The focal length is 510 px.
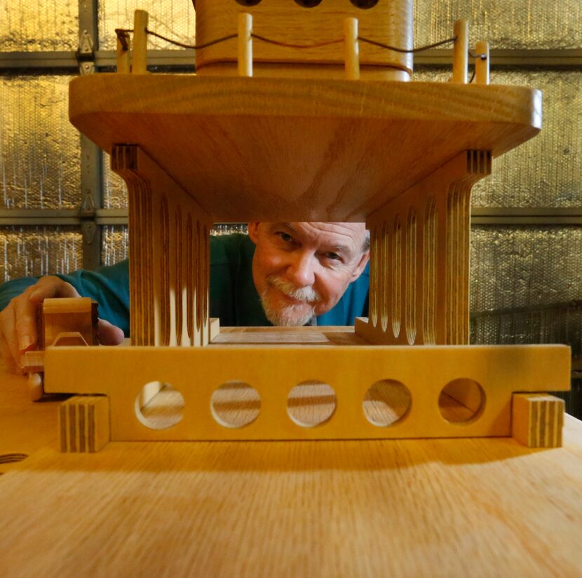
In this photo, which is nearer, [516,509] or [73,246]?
[516,509]

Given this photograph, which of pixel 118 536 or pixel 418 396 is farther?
pixel 418 396

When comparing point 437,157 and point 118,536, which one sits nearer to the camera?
point 118,536

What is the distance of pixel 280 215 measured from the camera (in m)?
1.03

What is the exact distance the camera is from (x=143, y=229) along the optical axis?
0.54m

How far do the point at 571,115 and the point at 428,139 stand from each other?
8.49 feet

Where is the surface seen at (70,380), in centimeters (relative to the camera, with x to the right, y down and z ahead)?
(-19, 8, 43)

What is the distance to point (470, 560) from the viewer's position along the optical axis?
26cm

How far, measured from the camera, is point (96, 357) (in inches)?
17.1

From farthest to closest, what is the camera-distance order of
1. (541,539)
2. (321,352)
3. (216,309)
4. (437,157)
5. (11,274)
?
(11,274), (216,309), (437,157), (321,352), (541,539)

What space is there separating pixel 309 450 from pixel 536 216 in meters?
2.53

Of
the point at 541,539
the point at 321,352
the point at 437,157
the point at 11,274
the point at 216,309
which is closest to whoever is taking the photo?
the point at 541,539

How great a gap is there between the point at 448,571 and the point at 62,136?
2.73 meters

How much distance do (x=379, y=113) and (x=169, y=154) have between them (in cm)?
23

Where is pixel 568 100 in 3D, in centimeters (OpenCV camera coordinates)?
(140, -95, 259)

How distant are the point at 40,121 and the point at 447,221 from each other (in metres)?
2.53

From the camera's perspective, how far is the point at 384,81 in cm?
41

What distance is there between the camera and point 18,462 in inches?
15.9

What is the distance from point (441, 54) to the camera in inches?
96.6

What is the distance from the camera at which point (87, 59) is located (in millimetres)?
2486

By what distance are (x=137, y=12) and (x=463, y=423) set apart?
0.46 meters

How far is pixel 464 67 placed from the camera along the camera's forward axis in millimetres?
457

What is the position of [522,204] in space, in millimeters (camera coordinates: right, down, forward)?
(1174, -426, 2596)
